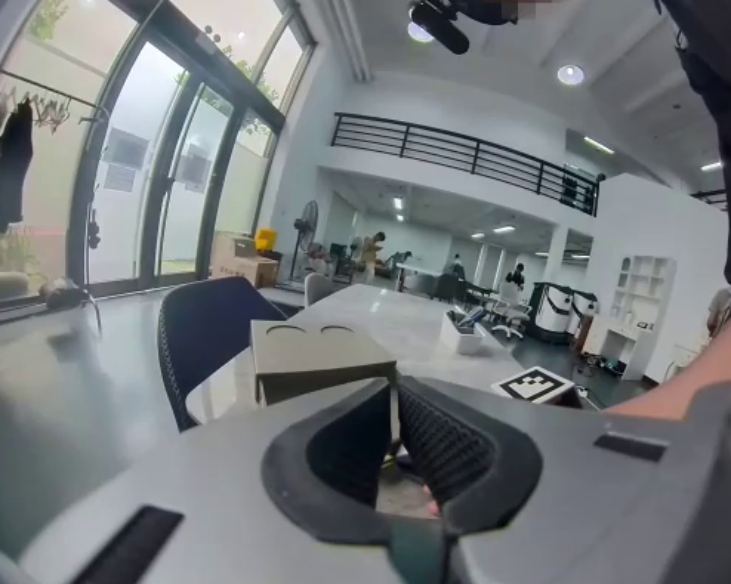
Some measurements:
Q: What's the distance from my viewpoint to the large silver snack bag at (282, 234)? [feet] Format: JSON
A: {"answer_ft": null}
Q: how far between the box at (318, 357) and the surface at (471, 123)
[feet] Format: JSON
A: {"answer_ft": 16.9}
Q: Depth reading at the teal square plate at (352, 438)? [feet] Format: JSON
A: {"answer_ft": null}
